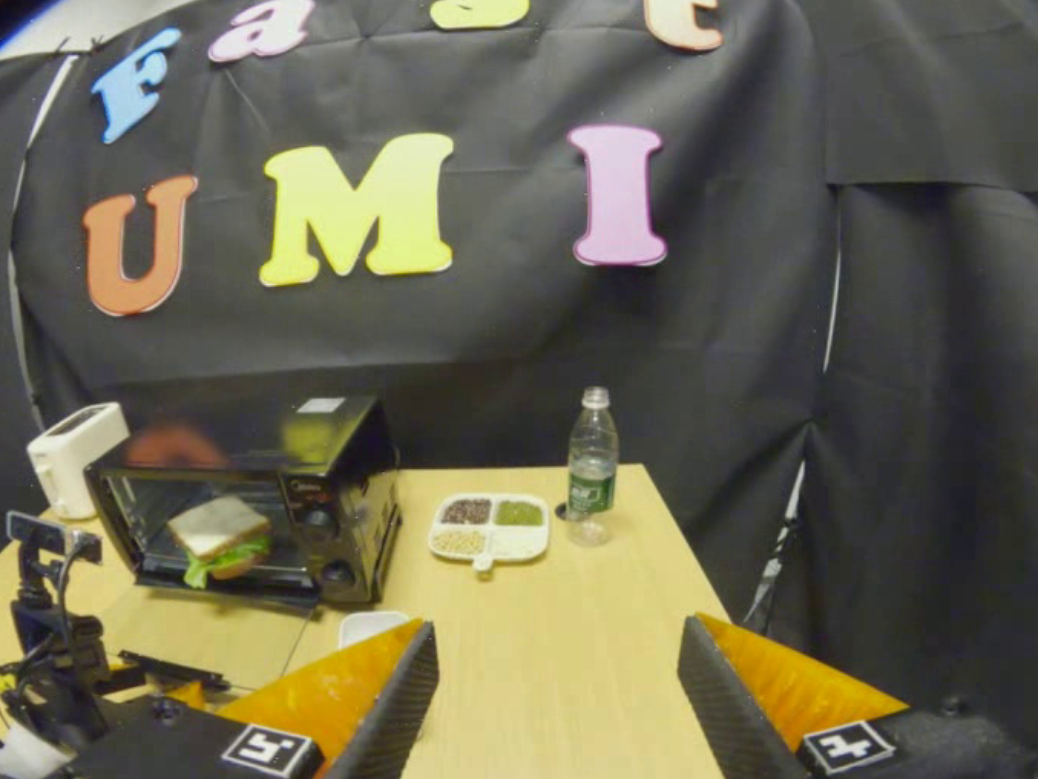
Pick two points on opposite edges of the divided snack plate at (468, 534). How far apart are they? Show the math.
Actual size: about 15.8 cm
Edge pixels: (430, 530), (548, 535)
Size in the image = sqrt((548 - 430)^2 + (535 - 530)^2) = 118 px
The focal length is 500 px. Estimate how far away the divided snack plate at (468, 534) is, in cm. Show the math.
Depth = focal length * actual size / size in the image = 500 * 15.8 / 118 = 66.9 cm
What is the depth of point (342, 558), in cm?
46.3
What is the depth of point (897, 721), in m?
0.06
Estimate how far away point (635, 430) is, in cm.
86.7
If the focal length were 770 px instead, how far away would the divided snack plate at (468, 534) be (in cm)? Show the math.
Depth = focal length * actual size / size in the image = 770 * 15.8 / 118 = 103.1 cm
